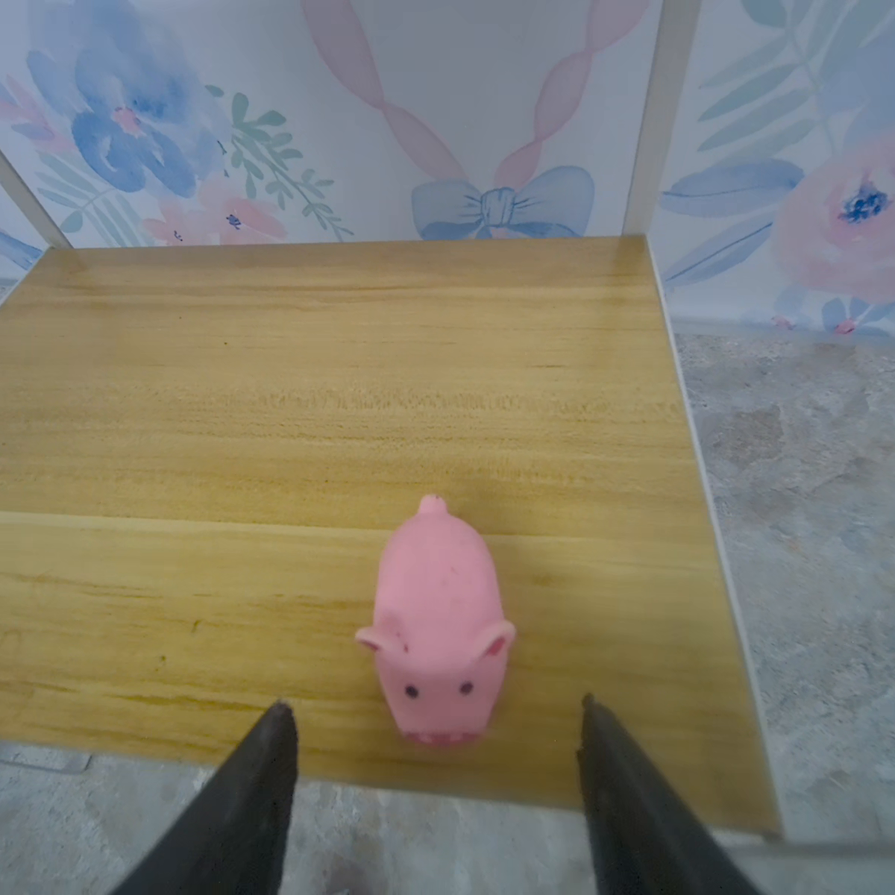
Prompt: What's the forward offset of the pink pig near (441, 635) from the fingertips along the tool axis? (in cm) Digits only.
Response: 1.5

